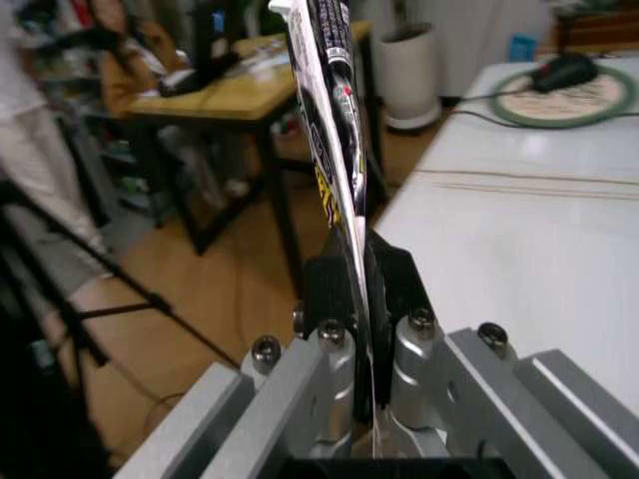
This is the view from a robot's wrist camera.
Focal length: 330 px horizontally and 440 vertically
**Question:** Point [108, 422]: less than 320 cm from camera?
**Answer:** yes

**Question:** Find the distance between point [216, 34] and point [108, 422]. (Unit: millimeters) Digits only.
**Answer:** 1328

